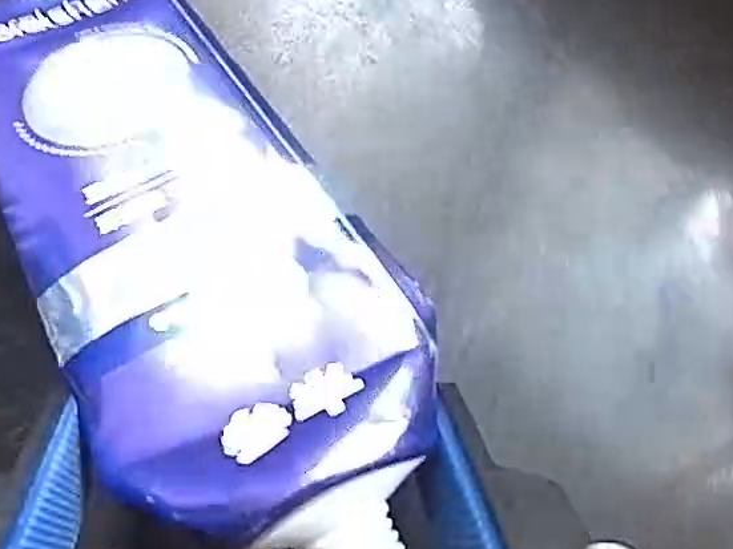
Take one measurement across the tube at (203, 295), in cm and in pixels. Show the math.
Actual size: about 5.1 cm
Edges: (52, 350), (372, 234)
Size in the image = sqrt((372 - 52)^2 + (350 - 234)^2) = 340 px
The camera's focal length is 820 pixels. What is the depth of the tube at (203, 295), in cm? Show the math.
Depth = focal length * actual size / size in the image = 820 * 5.1 / 340 = 12.3 cm
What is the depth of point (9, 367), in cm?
15.5
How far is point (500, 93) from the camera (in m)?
0.17
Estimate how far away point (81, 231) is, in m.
0.12
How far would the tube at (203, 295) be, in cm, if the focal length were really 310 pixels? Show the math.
Depth = focal length * actual size / size in the image = 310 * 5.1 / 340 = 4.7 cm
